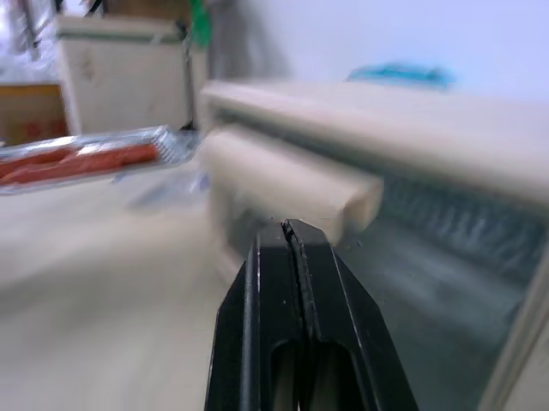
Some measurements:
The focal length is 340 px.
Looking at this photo, what's the depth of the spot at (308, 311)? (Unit: millimetres)
Answer:
61
Can you tell how far the spot at (314, 277) is from the camera? (Unit: millimetres)
Answer:
67
Estimate how far the spot at (328, 290) lies from the spot at (308, 311) in the physical scene. (Unit: millimetres)
Answer:
6
